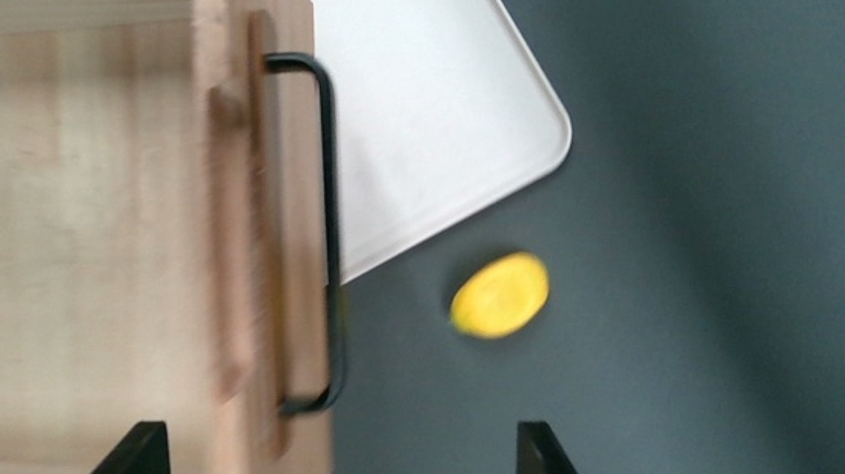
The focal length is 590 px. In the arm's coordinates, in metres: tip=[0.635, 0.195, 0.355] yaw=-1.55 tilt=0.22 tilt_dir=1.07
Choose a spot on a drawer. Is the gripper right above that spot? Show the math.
Drawer: pixel (31, 213)
Spot straight below the gripper: (447, 280)
Gap right in the image: about -0.242 m
Gap up in the image: about 0.062 m
Image right, in the arm's axes = (cos(yaw), sin(yaw)) = (cos(-1.55), sin(-1.55)) = (0.021, -1.000)
Image up, in the arm's axes = (-sin(yaw), cos(yaw)) = (1.000, 0.021)
Move = gap right * image right + gap up * image up = -0.242 * (0.021, -1.000) + 0.062 * (1.000, 0.021) = (0.057, 0.243) m
Target = tip + move = (0.635, 0.195) + (0.057, 0.243) = (0.692, 0.438) m
Length of the move = sqrt(0.057^2 + 0.243^2) = 0.250 m
Lined up (within 0.02 m)? 0.250 >= 0.02, so no
